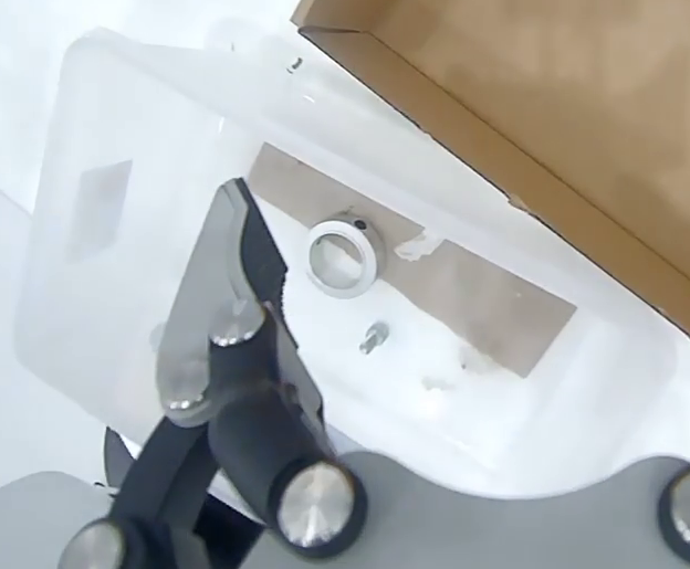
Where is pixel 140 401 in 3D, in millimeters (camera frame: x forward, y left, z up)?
(351, 107, -62)

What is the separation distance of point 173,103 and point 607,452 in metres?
0.338

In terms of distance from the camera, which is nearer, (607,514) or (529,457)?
(607,514)

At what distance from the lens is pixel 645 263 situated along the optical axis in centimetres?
24.5

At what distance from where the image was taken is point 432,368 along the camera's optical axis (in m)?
0.357

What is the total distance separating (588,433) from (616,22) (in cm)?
24.7

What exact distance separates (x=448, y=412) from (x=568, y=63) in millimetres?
234

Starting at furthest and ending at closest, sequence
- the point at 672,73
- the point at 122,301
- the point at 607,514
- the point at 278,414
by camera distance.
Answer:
the point at 122,301 → the point at 672,73 → the point at 278,414 → the point at 607,514

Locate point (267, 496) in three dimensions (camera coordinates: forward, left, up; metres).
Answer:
(0.077, 0.008, -0.026)

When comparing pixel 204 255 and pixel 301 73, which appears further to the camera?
pixel 301 73

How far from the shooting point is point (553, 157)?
10.41 inches

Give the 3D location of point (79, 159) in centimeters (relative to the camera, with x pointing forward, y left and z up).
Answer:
(30.2, 13.3, 6.4)

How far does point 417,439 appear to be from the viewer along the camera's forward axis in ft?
1.257

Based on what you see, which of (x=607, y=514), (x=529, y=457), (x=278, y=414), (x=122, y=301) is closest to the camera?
(x=607, y=514)

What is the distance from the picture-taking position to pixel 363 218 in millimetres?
335

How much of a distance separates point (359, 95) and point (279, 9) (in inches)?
2.84

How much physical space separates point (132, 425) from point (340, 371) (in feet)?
0.397

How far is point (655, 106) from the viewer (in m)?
0.231

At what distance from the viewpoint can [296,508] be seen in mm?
68

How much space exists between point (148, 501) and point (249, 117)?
168mm

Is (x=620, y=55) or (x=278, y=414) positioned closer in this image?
(x=278, y=414)

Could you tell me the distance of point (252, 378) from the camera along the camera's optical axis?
9.1 centimetres

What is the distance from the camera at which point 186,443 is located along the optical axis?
0.327 ft
